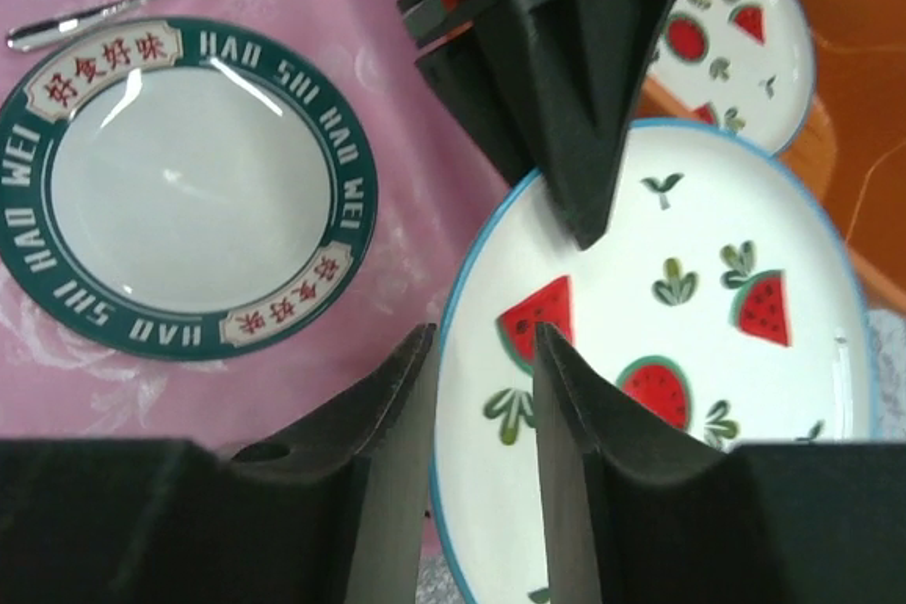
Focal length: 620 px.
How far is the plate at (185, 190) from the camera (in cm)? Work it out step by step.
Real span ≈ 19.7 cm
Opposite edges: (183, 19), (183, 360)
Span in pixels = 360 - 19 = 341 px
Distance = focal length · real span / span in pixels = 620 · 19.7 / 341 = 35.8 cm
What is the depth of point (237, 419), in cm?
34.5
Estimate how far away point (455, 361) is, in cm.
18.7
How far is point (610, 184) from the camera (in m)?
0.199
